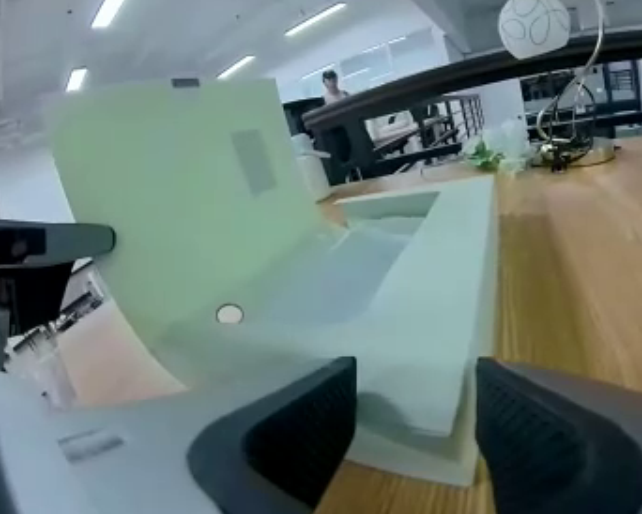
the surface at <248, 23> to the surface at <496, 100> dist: 18.5 feet
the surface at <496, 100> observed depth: 16.7 feet
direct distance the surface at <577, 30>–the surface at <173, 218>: 23.8 feet
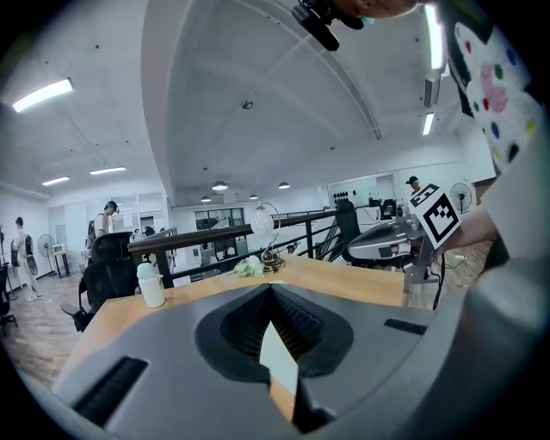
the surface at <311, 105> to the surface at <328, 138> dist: 5.6 feet
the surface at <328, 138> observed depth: 12.5 feet
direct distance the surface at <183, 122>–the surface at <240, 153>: 6.9 feet
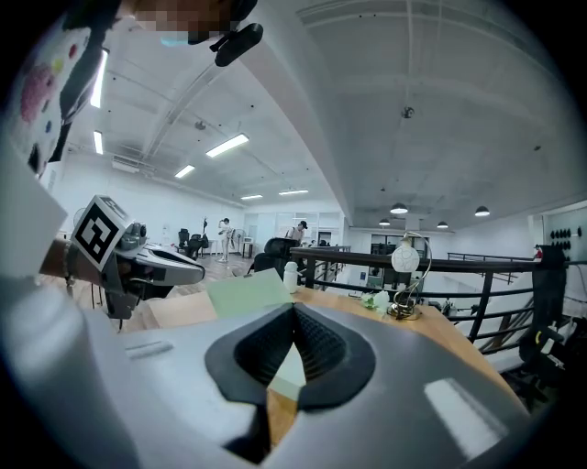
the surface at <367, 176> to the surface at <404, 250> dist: 14.0 feet
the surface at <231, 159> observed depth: 13.3 feet
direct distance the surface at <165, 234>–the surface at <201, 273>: 19.6 feet
